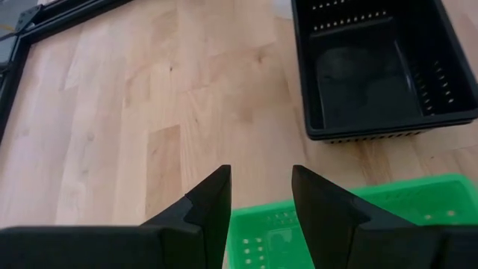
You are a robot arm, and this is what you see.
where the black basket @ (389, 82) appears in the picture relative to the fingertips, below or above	above
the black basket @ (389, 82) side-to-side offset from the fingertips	136 millimeters right
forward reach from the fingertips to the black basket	146 millimeters
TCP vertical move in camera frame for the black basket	up
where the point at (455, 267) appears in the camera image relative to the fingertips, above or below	below
